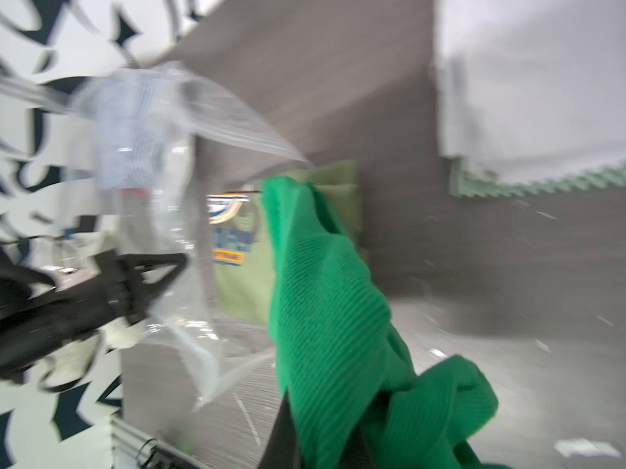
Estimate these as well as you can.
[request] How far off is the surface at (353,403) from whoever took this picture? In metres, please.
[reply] 0.064 metres
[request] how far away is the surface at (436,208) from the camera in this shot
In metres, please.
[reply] 0.245 metres
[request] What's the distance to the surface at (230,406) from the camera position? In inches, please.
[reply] 17.3 inches
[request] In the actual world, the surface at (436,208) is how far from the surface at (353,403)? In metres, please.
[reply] 0.220 metres
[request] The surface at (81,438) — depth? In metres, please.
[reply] 0.664 metres
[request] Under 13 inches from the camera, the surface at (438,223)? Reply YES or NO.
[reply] YES
